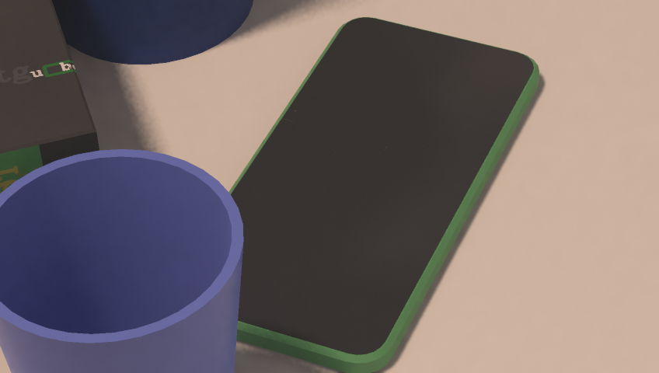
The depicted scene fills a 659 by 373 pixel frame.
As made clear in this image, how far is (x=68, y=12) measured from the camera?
0.695 m

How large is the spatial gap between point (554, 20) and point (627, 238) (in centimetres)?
11.3

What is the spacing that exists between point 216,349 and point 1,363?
0.115 meters

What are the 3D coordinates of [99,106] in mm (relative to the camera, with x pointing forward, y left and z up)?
(682, 80, 28)

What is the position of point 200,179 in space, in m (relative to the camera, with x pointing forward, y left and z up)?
(0.519, 0.034, 0.002)

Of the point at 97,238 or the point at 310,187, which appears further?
the point at 310,187

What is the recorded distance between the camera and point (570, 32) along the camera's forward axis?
70.2 centimetres

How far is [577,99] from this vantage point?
676mm

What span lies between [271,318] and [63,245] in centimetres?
8.2

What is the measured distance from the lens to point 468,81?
2.203 ft

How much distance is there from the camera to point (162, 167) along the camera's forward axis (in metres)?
0.526

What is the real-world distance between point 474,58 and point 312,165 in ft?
0.253

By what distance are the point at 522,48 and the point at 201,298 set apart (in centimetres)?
24.4

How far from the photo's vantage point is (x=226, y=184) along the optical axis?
2.134 ft

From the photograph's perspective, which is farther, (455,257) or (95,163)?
(455,257)

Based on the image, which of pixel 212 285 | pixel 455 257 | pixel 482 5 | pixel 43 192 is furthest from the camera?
pixel 482 5

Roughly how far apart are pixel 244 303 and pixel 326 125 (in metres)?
0.085

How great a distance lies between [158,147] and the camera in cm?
66.5

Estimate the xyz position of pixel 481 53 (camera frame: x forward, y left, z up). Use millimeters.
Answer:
(683, -53, 46)

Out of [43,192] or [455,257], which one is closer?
[43,192]

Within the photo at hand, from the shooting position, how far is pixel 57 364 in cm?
48.8

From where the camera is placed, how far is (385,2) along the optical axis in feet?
2.358

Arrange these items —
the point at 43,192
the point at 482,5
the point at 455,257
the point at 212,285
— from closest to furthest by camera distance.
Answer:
the point at 212,285 → the point at 43,192 → the point at 455,257 → the point at 482,5
